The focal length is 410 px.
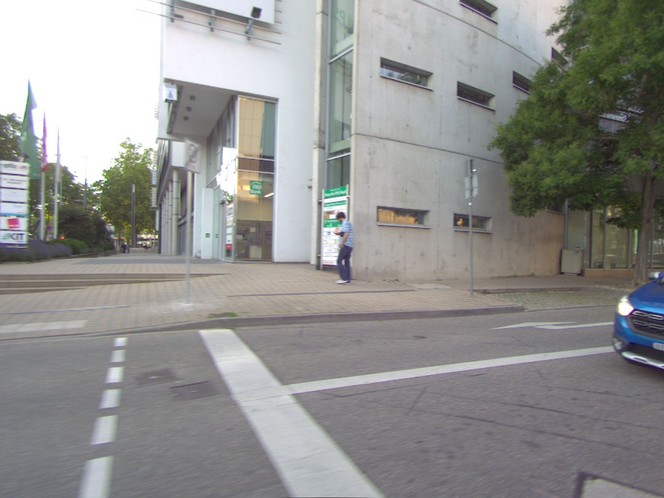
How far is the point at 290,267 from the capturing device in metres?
14.1

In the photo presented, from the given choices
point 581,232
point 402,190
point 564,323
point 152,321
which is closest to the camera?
point 152,321

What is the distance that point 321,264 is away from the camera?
1375cm

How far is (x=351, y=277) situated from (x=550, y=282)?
308 inches

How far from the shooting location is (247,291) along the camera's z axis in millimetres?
9702

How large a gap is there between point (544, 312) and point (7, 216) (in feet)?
58.8

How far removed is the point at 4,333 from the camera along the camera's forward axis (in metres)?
6.00

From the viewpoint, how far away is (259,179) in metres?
16.7

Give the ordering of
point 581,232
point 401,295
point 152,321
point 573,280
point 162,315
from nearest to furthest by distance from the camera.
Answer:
1. point 152,321
2. point 162,315
3. point 401,295
4. point 573,280
5. point 581,232

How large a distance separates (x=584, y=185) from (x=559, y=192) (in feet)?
3.48

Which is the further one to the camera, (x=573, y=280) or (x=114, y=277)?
(x=573, y=280)

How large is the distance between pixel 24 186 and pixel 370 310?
1464 centimetres

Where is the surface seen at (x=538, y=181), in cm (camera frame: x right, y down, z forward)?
(572, -180, 1140)

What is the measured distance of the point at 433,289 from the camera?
11.4 metres

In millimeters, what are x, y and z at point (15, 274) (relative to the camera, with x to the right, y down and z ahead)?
(-7698, 603, 9904)

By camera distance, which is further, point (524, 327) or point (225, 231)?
point (225, 231)

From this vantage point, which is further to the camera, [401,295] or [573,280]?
[573,280]

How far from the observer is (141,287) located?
10.0m

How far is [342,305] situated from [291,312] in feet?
4.37

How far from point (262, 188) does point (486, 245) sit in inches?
404

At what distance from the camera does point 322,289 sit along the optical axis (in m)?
10.4

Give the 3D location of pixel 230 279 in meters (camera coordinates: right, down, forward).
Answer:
(-2.78, 0.79, 11.12)

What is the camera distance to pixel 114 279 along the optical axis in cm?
1063
